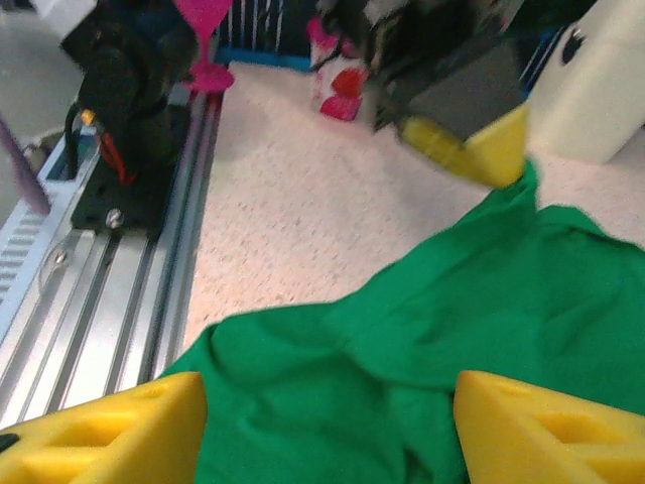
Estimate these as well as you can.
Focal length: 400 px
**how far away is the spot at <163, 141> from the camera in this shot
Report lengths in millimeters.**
Somewhere near 355 mm.

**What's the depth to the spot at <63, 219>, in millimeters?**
About 327 mm from the camera.

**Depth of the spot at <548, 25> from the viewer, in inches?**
It's roughly 8.9 in from the lens.

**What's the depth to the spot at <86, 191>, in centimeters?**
Somewhere near 34.0 cm.

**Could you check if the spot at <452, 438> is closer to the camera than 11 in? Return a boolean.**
True

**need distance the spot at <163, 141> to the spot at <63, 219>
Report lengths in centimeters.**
Straight line: 10.6 cm.

